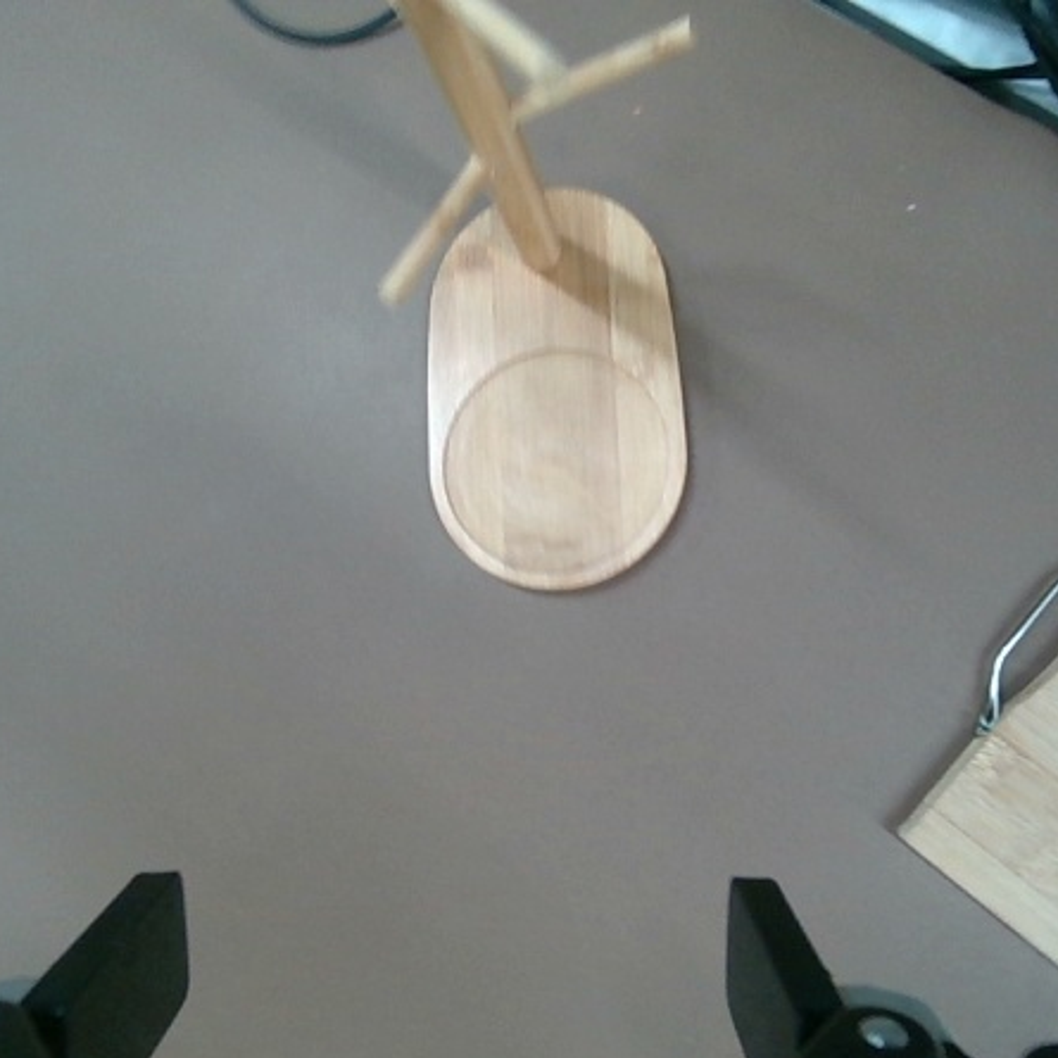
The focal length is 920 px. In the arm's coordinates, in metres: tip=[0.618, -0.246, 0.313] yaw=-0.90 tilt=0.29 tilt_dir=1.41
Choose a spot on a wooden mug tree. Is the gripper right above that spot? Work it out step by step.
Wooden mug tree: at (557, 422)
Spot straight below the gripper: (618, 774)
Offset right in the picture: about -0.024 m
Offset up in the picture: about 0.185 m
Picture right, in the arm's axes = (cos(yaw), sin(yaw)) = (cos(-0.90), sin(-0.90)) = (0.622, -0.783)
Picture up, in the arm's axes = (-sin(yaw), cos(yaw)) = (0.783, 0.622)
Move = offset right * picture right + offset up * picture up = -0.024 * (0.622, -0.783) + 0.185 * (0.783, 0.622) = (0.130, 0.134) m
Target = tip + move = (0.618, -0.246) + (0.130, 0.134) = (0.748, -0.112) m
Length of the move = sqrt(0.130^2 + 0.134^2) = 0.187 m
Lined up (within 0.02 m)? 0.187 >= 0.02, so no
